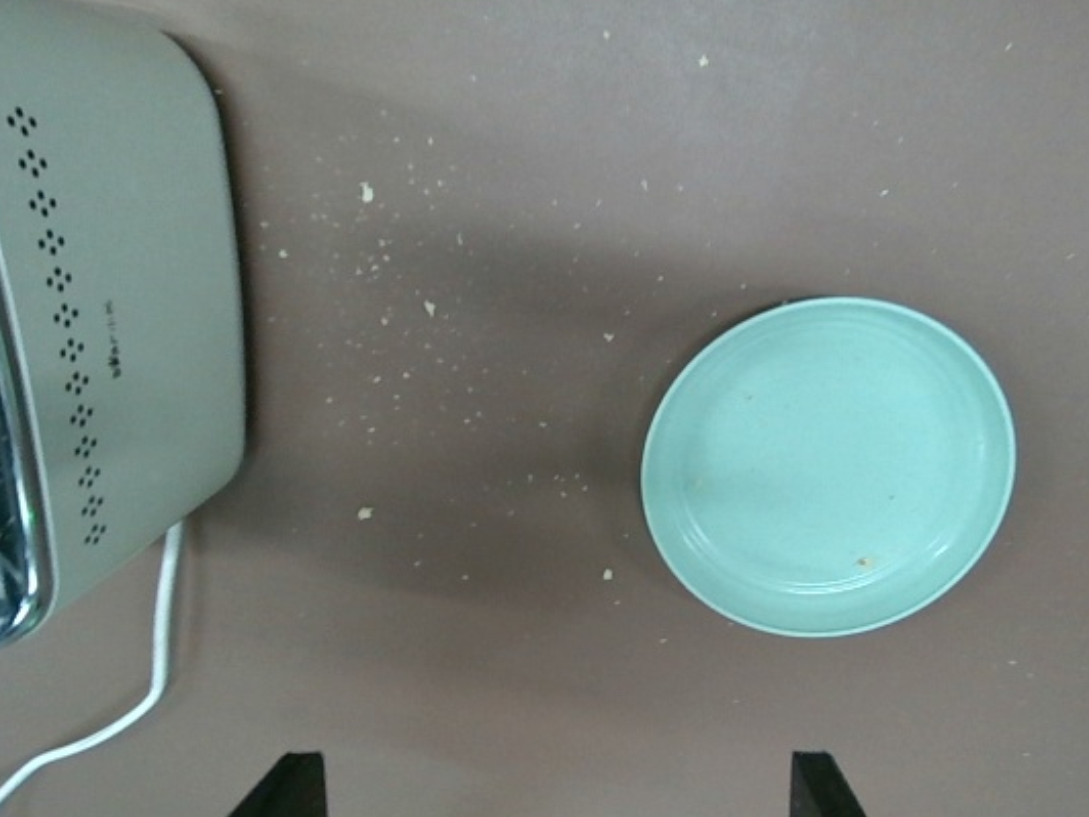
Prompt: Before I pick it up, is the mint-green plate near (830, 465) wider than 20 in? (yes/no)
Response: no

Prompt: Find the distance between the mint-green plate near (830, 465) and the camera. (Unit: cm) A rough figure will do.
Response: approximately 45 cm

